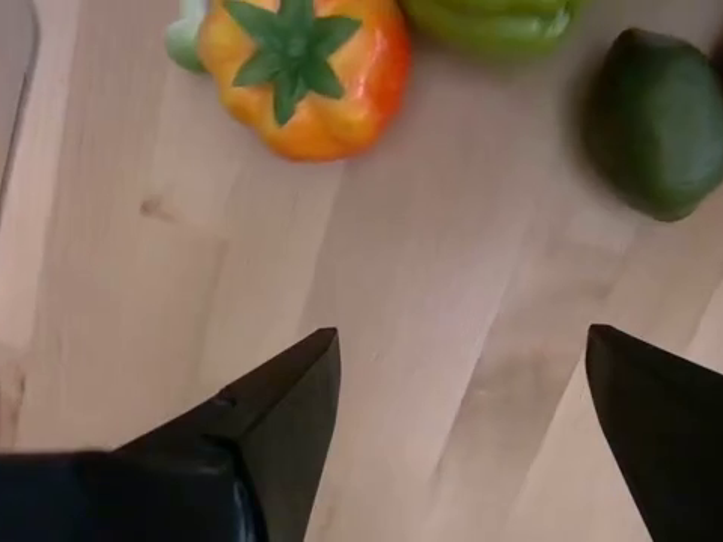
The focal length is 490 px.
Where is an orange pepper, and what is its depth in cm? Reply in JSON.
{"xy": [306, 59], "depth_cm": 17.0}
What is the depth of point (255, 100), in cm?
17.9
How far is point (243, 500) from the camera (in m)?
0.065
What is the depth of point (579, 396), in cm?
25.4
